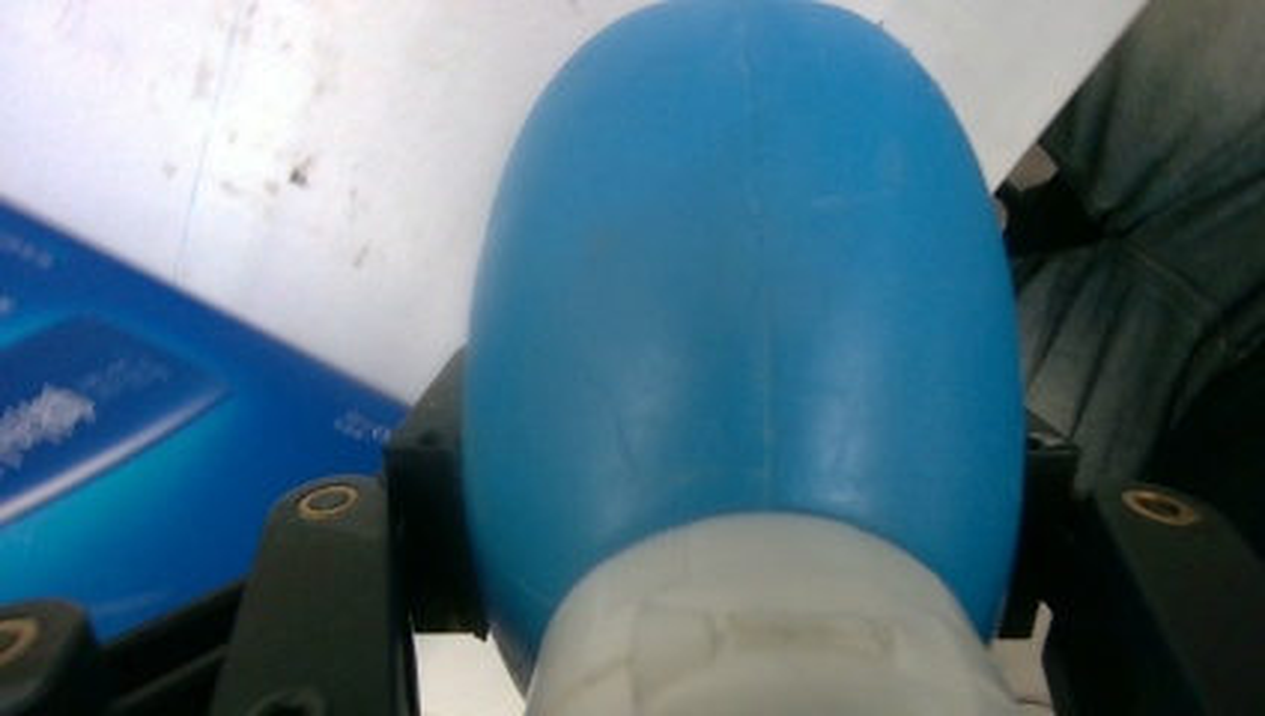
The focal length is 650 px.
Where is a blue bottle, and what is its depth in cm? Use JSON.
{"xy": [747, 299], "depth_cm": 6.5}
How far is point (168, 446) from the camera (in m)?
0.236
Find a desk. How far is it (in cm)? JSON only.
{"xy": [299, 150], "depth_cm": 27.5}
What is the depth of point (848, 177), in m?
0.068
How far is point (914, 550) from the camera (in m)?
0.063
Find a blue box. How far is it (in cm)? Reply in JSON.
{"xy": [135, 434], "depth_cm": 23.2}
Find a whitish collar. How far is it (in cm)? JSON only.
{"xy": [762, 642], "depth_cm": 4.7}
